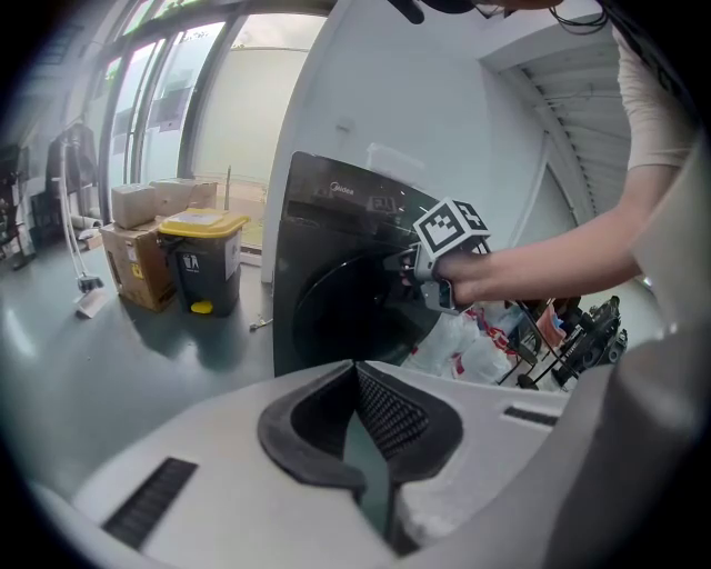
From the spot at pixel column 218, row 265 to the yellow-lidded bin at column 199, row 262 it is 97 mm.
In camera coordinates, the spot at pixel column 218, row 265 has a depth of 681 mm.
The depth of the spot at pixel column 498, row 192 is 1193 mm.
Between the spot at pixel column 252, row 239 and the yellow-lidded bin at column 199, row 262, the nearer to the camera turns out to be the yellow-lidded bin at column 199, row 262.
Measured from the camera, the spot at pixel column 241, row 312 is 904 mm away.
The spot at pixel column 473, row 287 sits 206 mm from the camera.
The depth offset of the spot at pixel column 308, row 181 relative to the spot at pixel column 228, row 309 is -548 mm.
